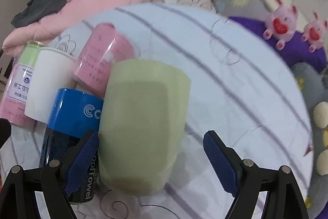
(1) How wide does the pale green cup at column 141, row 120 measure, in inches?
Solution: 2.8 in
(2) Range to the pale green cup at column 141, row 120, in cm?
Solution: 10.7 cm
